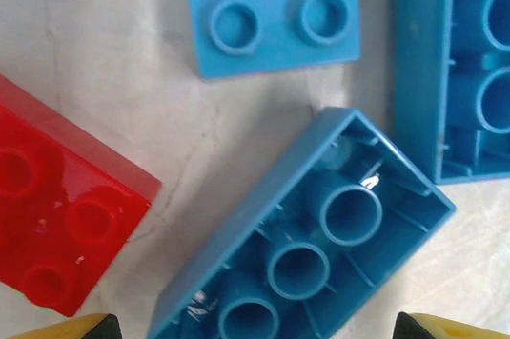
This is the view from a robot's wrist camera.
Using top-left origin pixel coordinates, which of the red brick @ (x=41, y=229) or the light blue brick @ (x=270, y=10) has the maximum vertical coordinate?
The red brick
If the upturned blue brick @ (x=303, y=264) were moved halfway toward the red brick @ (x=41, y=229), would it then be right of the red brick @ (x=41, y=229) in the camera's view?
Yes
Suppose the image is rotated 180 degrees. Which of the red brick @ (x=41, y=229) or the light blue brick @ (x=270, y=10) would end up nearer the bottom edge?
The light blue brick
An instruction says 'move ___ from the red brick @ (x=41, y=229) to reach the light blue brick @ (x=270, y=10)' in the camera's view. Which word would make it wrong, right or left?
Left
